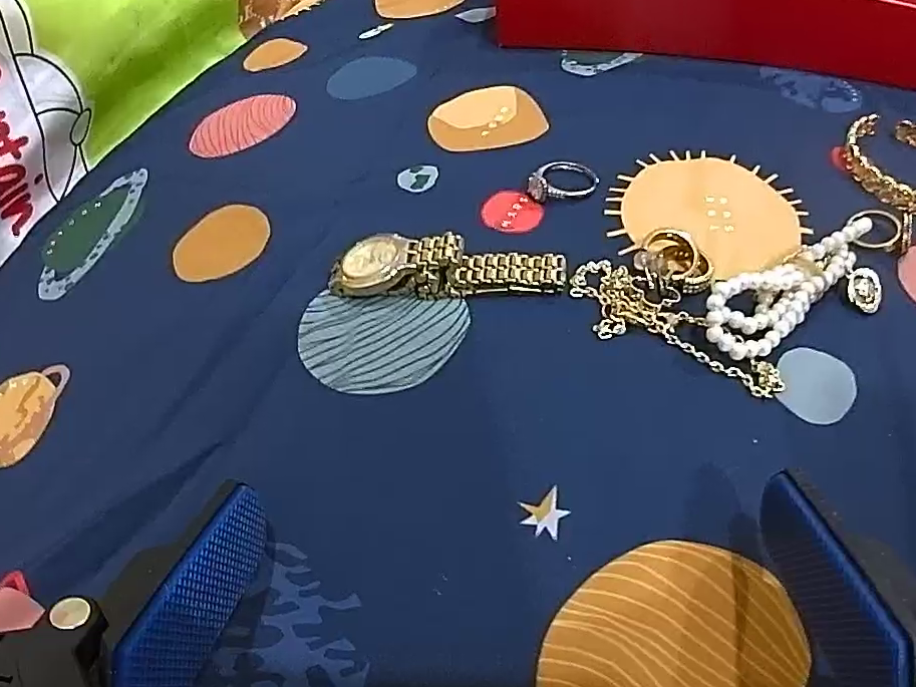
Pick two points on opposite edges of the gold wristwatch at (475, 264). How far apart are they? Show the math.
Real size: about 6.5 cm
Edge pixels: (335, 266), (565, 263)
Size in the image = sqrt((565 - 335)^2 + (266 - 263)^2) = 230 px
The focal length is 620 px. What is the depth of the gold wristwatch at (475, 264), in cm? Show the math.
Depth = focal length * real size / size in the image = 620 * 6.5 / 230 = 17.5 cm
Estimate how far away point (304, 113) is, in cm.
24.5
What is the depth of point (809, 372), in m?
0.147
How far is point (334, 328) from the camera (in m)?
0.162
